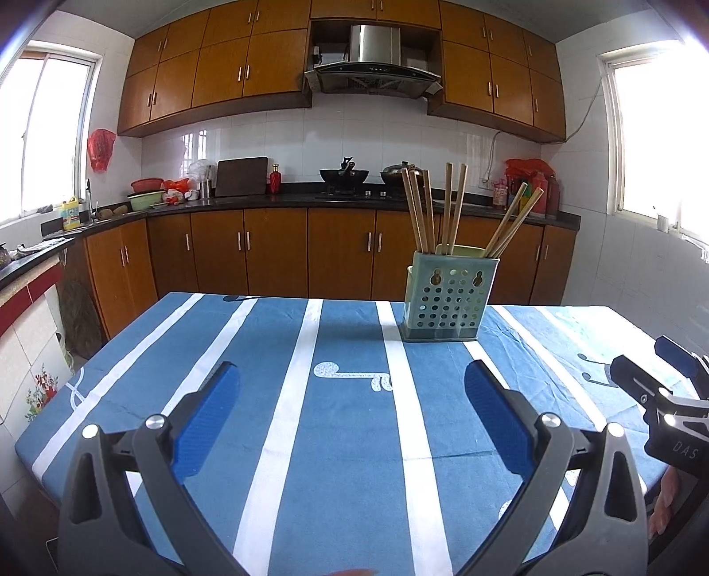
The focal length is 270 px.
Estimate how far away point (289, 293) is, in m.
1.636
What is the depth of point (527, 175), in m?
1.669
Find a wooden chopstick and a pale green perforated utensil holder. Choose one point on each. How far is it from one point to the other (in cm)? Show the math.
Wooden chopstick: at (488, 248), depth ≈ 35.9 cm
Pale green perforated utensil holder: at (446, 289), depth ≈ 38.2 cm
Gap across the image ≈ 8.4 cm
Depth gap = 38.2 - 35.9 = 2.3 cm
Straight-line distance = sqrt(gap across the image^2 + depth gap^2) = sqrt(8.4^2 + 2.3^2) = 8.7 cm
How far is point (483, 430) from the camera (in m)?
0.243
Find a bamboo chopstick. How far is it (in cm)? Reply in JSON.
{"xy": [404, 173], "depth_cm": 28.6}
